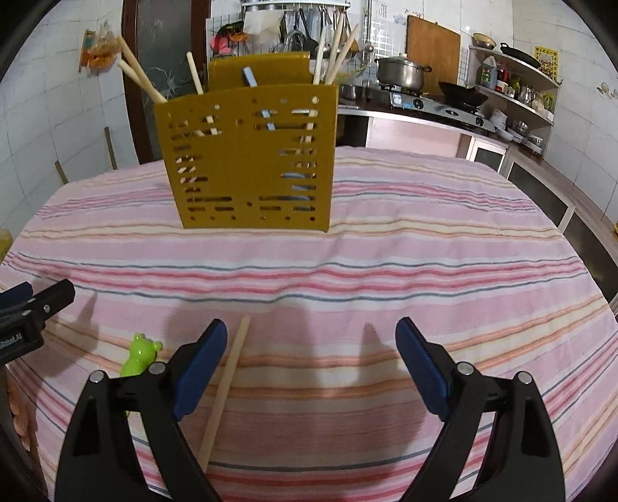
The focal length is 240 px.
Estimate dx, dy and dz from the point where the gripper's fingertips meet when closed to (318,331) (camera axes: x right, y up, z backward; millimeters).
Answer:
(4, -12, -13)

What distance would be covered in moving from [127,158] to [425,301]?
1968mm

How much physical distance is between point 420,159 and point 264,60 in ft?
0.975

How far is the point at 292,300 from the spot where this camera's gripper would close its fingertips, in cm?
3.2

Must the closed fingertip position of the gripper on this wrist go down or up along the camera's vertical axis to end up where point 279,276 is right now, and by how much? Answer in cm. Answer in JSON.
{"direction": "up", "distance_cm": 1.9}

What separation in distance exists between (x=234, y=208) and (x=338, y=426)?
0.622 feet

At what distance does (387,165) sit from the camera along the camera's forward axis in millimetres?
323

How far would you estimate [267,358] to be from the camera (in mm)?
128

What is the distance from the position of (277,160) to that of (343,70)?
1370 millimetres

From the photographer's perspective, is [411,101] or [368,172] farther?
[411,101]

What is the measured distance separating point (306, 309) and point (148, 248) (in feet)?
0.547

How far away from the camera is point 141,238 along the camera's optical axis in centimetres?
20.4

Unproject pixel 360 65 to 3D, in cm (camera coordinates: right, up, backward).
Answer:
(30.0, 112.1, -107.2)

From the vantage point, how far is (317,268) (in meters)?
0.180

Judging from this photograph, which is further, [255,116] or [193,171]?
[193,171]

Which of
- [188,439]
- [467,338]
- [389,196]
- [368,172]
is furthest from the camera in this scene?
[368,172]

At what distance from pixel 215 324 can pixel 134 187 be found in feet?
1.051

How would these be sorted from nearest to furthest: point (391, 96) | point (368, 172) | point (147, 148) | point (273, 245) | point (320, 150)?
point (320, 150), point (273, 245), point (368, 172), point (391, 96), point (147, 148)

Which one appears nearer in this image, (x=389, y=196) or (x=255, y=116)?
(x=255, y=116)

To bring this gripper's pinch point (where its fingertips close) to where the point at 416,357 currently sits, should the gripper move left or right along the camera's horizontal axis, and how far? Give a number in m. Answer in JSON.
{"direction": "right", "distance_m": 0.045}

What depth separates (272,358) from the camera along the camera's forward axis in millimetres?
128

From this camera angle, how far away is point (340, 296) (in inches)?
6.33

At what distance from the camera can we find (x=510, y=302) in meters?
0.150

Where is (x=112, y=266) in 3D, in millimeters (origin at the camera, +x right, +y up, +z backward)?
(-195, -13, -174)

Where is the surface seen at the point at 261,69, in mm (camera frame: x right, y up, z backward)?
(-48, 183, -181)

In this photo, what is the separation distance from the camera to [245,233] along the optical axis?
0.212 m

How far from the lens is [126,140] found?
118.6 cm
